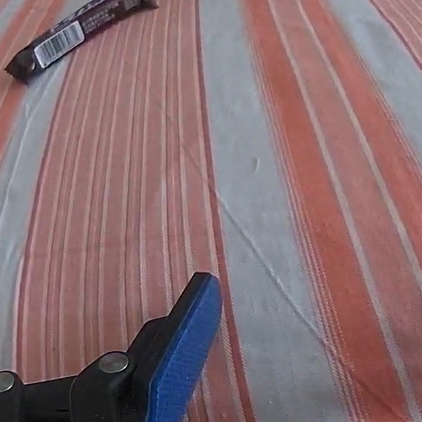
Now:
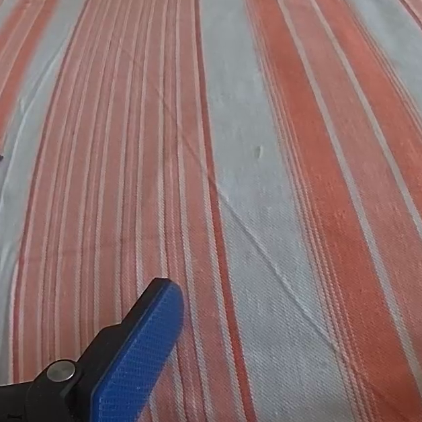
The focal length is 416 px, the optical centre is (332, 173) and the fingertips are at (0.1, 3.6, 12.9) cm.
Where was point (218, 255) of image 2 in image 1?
[217, 257]
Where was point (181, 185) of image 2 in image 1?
[183, 192]
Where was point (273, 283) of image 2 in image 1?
[267, 283]
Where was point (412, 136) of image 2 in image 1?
[397, 152]
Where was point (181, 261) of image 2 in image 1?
[183, 261]
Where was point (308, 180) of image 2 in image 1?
[300, 190]
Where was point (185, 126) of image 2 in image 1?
[187, 137]
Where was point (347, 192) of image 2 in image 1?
[337, 202]
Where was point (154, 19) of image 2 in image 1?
[156, 33]
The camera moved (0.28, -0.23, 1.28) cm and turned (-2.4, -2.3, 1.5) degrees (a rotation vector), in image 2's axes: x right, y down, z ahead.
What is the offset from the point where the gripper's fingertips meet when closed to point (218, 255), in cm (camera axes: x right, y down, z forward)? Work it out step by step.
Same point in image 1: (217, 257)
Lens distortion: small
Corrected for the turn = (217, 257) rotated by (2.4, 2.3, -1.5) degrees = (238, 241)
Parallax in x = 238 − 218 = 20 px
Pixels from centre = 238 − 332 = -94 px
Depth = (focal length × move right − pixels from centre × move ahead) / parallax = (416 × 0.28 − (-94) × 1.28) / 20 = (116.48 − (-120.32)) / 20 = 236.8 / 20 = 11.8 cm
Right of the camera ≈ -3.4 cm
Down from the camera ≈ 2.4 cm
From the fingertips = (right, down, depth) − fingertips = (-3.4, 2.4, 11.8) − (0.1, 3.6, 12.9) = (-3.5, -1.2, -1.1) cm
Between the fingers? maybe
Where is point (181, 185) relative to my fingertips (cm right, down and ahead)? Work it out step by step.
Same point in image 1: (183, 192)
Lens distortion: small
Corrected for the turn = (183, 192) rotated by (2.4, 2.3, -1.5) degrees = (202, 178)
Parallax in x = 202 − 181 = 21 px
Pixels from centre = 202 − 332 = -130 px
Depth = (focal length × move right − pixels from centre × move ahead) / parallax = (416 × 0.28 − (-130) × 1.28) / 21 = (116.48 − (-166.4)) / 21 = 282.88 / 21 = 13.5 cm
Right of the camera ≈ -5.1 cm
Down from the camera ≈ 0.4 cm
From the fingertips = (right, down, depth) − fingertips = (-5.1, 0.4, 13.5) − (0.1, 3.6, 12.9) = (-5.2, -3.2, 0.6) cm
Between the fingers? no
